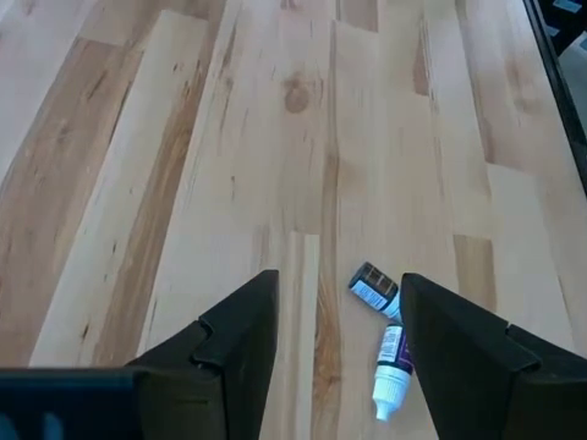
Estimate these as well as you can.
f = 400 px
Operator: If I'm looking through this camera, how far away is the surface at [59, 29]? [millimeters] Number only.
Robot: 274
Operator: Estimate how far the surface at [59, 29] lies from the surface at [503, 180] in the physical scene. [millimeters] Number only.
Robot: 341
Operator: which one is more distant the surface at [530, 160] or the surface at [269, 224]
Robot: surface at [530, 160]
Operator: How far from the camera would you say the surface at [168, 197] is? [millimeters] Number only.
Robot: 236
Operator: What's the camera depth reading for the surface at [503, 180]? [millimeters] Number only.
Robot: 308
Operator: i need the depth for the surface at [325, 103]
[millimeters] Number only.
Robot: 301
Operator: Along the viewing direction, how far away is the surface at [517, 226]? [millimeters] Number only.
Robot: 289
